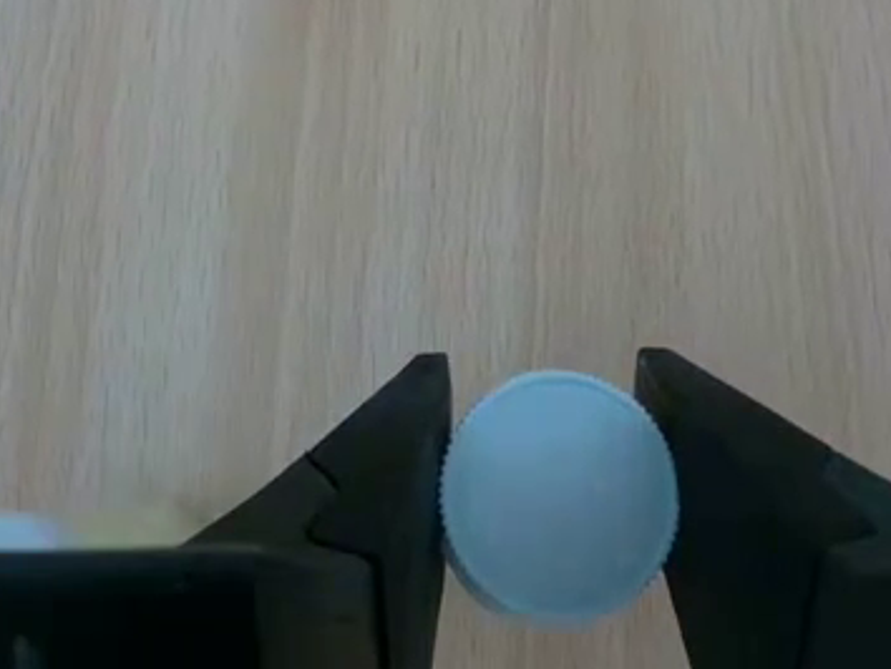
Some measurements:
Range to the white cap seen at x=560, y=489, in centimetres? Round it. 9 centimetres from the camera.
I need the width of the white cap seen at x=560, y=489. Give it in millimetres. Roughly 25 millimetres.
